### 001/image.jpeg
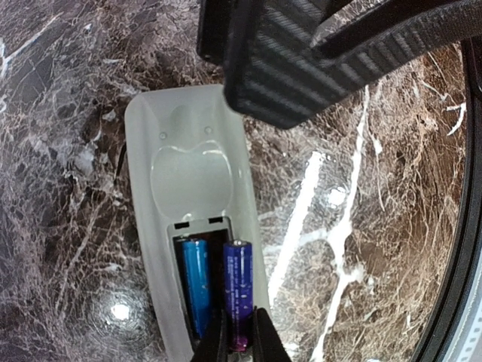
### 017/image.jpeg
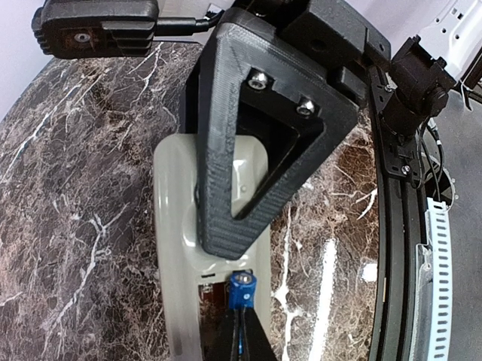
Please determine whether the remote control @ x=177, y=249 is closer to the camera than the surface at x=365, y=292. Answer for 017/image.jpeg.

Yes.

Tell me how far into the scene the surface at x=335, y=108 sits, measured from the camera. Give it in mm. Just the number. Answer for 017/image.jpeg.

92

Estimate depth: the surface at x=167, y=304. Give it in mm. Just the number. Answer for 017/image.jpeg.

93

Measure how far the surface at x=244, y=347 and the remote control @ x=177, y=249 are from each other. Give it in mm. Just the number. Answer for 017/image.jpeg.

43

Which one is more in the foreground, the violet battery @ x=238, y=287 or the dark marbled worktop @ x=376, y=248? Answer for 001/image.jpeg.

violet battery

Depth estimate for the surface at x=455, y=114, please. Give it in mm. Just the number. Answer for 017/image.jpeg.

390

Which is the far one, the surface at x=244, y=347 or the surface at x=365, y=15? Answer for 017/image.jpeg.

surface at x=365, y=15

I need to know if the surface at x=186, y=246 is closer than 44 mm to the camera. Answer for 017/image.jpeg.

No.

